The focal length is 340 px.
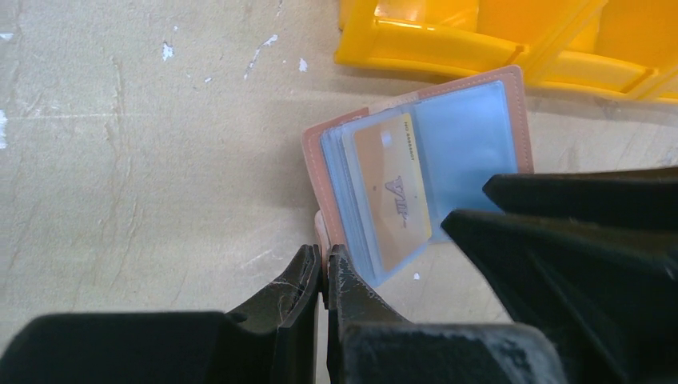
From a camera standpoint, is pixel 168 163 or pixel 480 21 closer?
pixel 168 163

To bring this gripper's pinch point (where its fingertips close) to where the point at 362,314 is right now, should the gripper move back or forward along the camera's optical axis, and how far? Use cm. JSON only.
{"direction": "back", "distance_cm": 7.2}

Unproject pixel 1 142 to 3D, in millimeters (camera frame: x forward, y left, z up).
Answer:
(156, 157, 24)

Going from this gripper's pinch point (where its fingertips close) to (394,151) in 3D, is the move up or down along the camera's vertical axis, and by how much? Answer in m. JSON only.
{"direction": "up", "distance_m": 0.049}

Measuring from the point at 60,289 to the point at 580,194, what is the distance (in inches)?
9.95

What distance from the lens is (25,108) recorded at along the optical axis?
0.516 ft

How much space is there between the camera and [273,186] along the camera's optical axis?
204 millimetres

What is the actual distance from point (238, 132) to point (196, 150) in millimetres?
25

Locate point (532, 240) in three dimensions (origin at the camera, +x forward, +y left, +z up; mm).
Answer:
(124, -68, -16)

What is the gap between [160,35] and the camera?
0.17 meters

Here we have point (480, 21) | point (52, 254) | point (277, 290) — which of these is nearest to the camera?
point (277, 290)

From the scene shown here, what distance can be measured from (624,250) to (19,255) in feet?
0.82

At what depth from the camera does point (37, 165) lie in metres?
0.16

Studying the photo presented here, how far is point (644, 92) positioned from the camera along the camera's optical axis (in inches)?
9.96

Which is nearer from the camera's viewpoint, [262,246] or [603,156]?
[262,246]

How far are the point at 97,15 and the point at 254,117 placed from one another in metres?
0.09

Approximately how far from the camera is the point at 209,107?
18.5cm

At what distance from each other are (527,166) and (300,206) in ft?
0.45

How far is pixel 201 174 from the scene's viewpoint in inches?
7.44

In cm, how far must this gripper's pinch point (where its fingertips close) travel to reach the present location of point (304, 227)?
6.9

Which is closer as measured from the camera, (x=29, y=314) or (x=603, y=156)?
(x=29, y=314)

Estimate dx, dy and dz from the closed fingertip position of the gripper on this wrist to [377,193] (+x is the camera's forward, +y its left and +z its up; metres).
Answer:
(0.037, -0.026, 0.026)

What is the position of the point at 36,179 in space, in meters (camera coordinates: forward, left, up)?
(0.163, 0.148, 0.008)

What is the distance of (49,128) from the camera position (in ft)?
0.53

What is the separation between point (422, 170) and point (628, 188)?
98 millimetres

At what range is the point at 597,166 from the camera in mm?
304

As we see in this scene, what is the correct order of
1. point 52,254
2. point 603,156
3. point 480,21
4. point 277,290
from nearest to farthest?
point 277,290 < point 52,254 < point 480,21 < point 603,156
